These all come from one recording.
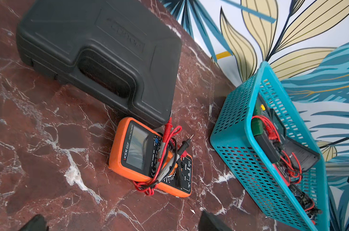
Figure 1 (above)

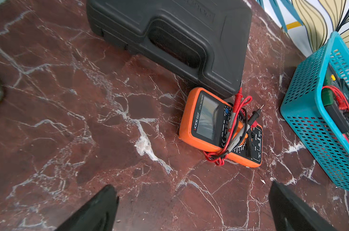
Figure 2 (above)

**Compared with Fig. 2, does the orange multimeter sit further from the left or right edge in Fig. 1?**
Right

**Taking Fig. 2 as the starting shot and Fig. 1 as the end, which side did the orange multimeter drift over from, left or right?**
Right

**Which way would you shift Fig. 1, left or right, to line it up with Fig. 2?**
Right

